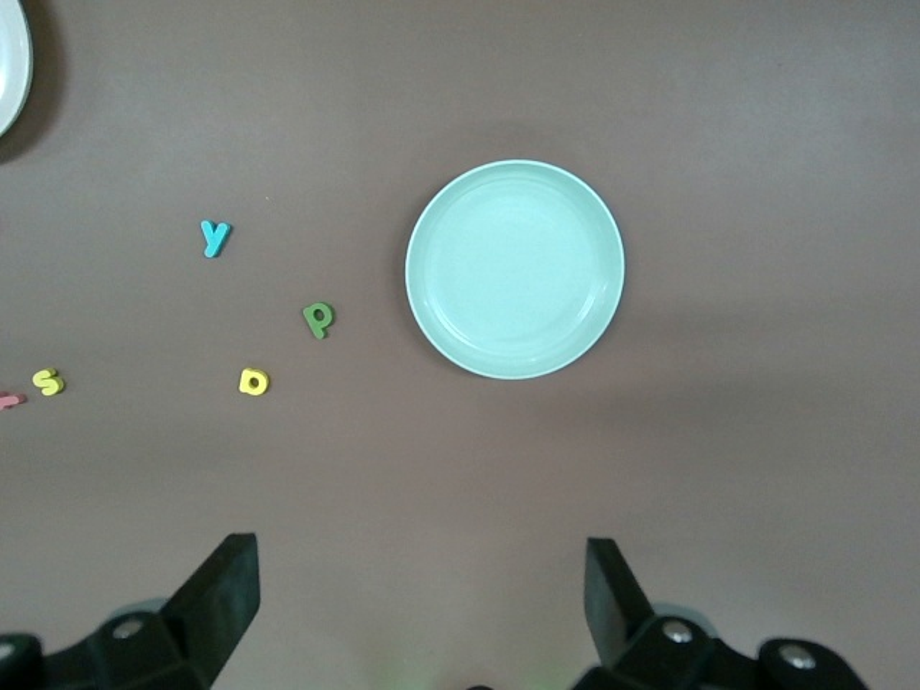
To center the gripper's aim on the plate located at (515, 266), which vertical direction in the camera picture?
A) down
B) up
B)
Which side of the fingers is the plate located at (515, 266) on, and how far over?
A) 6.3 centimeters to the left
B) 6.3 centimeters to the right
B)
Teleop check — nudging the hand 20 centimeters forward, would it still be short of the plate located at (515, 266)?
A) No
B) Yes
B)
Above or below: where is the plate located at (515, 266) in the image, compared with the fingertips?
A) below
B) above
B)
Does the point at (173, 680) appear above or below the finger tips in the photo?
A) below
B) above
A)
